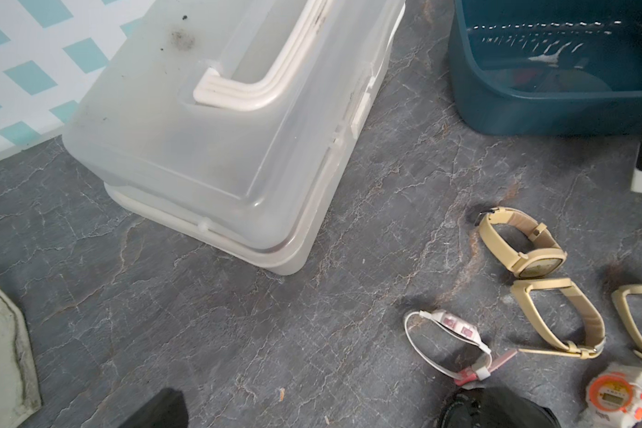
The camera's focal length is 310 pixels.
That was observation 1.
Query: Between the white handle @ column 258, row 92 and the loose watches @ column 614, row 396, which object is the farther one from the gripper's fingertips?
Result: The loose watches.
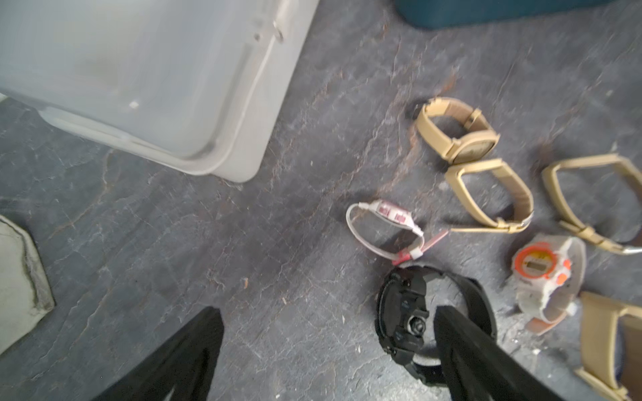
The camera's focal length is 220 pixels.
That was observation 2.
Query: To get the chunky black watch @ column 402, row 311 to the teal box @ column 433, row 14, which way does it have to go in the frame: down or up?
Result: Up.
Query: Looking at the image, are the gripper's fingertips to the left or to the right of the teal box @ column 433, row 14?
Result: Left.
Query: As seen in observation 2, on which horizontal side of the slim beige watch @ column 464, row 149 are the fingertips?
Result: Left.
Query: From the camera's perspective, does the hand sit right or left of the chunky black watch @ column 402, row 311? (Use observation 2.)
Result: Left.
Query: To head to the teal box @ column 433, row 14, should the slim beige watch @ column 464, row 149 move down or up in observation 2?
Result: Up.
